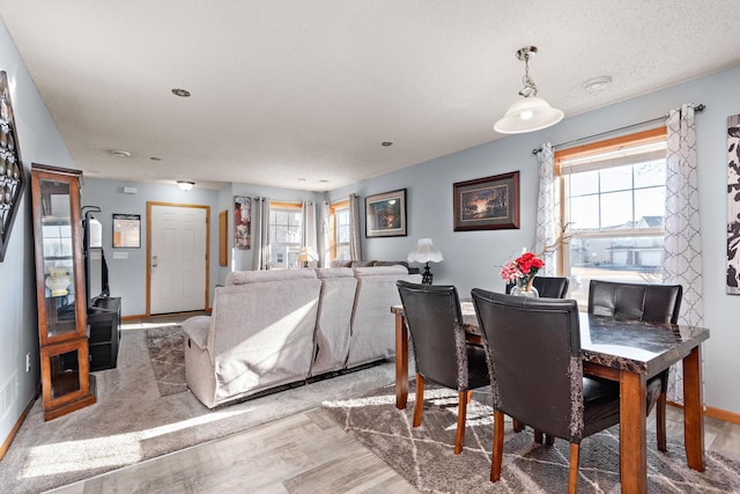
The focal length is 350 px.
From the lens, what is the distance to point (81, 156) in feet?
15.1

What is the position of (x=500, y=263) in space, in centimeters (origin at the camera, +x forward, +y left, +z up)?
(400, -147, -18)

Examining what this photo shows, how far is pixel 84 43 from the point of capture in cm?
215

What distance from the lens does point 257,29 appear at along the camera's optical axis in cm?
204

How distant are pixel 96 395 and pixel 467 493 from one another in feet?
9.41

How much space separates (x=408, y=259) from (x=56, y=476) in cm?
366

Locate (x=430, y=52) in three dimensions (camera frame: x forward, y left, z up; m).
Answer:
(2.27, -0.39, 1.25)

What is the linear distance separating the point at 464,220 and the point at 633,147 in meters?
1.83

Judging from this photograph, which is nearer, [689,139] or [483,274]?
[689,139]

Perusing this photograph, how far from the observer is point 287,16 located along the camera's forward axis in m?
1.92

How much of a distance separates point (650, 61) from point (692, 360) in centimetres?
193

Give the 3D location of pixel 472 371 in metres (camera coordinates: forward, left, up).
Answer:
(2.05, -0.59, -0.72)

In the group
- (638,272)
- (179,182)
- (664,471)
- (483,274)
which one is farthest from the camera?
(179,182)

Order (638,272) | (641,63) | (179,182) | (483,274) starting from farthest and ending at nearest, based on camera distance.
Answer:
(179,182)
(483,274)
(638,272)
(641,63)

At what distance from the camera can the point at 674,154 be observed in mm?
2650

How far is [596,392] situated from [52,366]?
3673 millimetres

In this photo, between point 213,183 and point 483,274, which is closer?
point 483,274

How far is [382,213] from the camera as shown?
577cm

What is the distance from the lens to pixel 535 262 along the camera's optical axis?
211cm

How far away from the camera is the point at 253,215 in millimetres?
6406

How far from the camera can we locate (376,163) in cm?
514

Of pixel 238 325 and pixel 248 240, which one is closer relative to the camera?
pixel 238 325

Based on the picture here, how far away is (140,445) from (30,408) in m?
1.16
